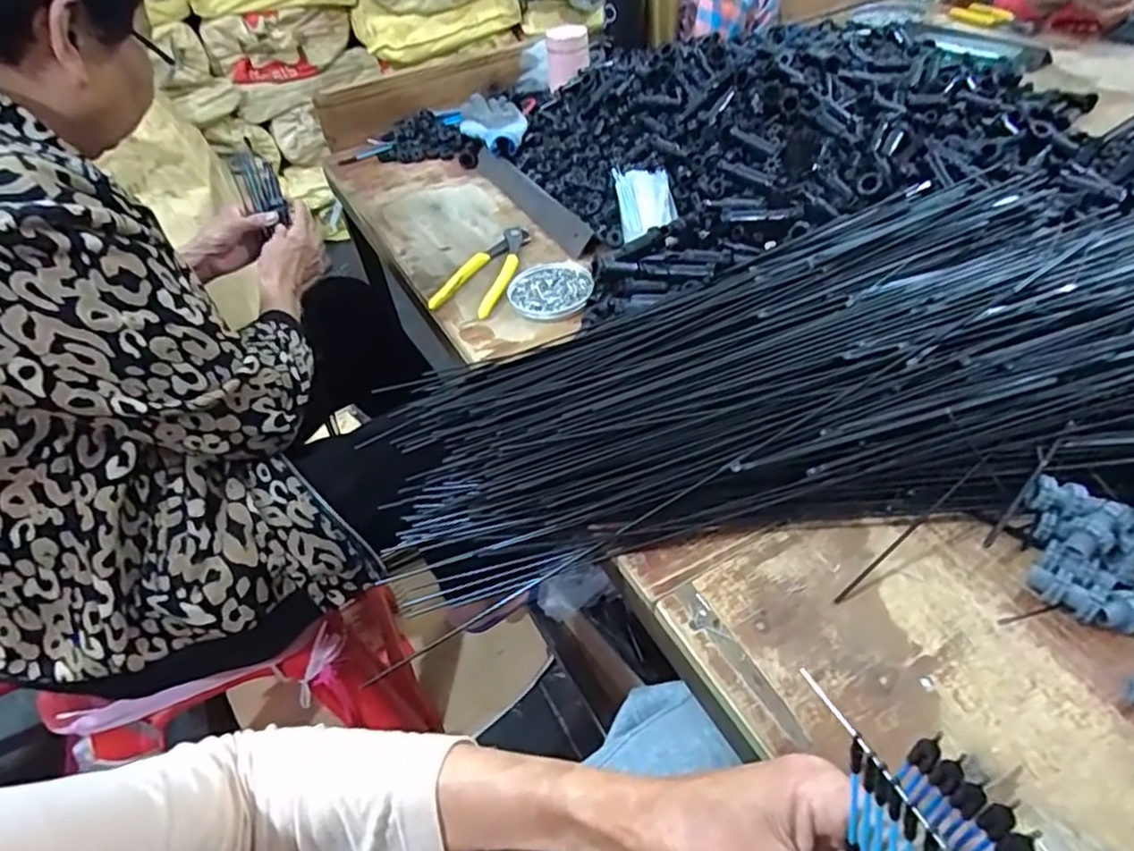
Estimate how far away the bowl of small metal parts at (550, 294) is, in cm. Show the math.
Edges: (506, 296), (594, 285)
Real span across the line of sight ~ 9.5 cm
Apparent span = sqrt((594 - 506)**2 + (296 - 285)**2) = 89 px
Focal length ~ 660 px
Distance = focal length * real span / apparent span = 660 * 9.5 / 89 = 70.4 cm
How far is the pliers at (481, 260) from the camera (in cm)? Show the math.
Edges: (516, 227), (434, 310)
Real span across the line of sight ~ 13.2 cm
Apparent span = sqrt((516 - 434)**2 + (310 - 227)**2) = 117 px
Distance = focal length * real span / apparent span = 660 * 13.2 / 117 = 74.5 cm
